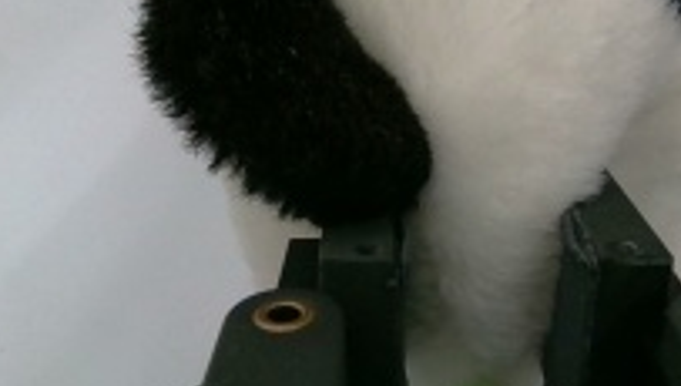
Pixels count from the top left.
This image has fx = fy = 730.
What's the range from the camera to the point at 632,62? In centimetres, please. Answer in a sentence.
From the viewpoint of this photo, the point at 632,62 is 10.7 centimeters away.
Can you tell how far the point at 31,323 is from the camera? In centimetres, please. Answer in a sentence.
The depth at the point at 31,323 is 20.7 centimeters.
Is the point at 582,233 at less than 18 centimeters from the camera? (yes/no)
yes
Compare the depth of the point at 394,172 and the point at 21,166. Which is farther? Answer in a sentence.
Of the point at 394,172 and the point at 21,166, the camera is farther from the point at 21,166.
